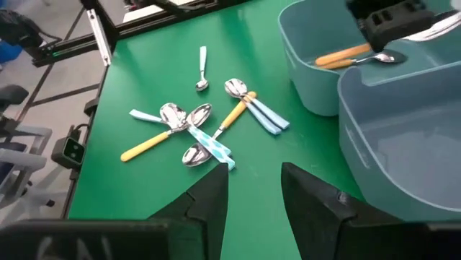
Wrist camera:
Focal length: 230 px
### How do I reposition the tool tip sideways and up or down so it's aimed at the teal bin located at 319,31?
15.0 centimetres right, 8.0 centimetres up

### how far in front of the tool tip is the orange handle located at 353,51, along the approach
35.7 centimetres

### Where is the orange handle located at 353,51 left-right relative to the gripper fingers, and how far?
21.1 centimetres right

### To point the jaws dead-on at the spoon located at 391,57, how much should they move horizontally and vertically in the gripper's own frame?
28.0 centimetres right, 3.6 centimetres up

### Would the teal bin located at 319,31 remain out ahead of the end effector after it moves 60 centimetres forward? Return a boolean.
false

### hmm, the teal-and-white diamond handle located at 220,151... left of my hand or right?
left

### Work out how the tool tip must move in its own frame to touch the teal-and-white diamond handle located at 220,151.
3.2 centimetres left, 10.5 centimetres down, 24.8 centimetres forward

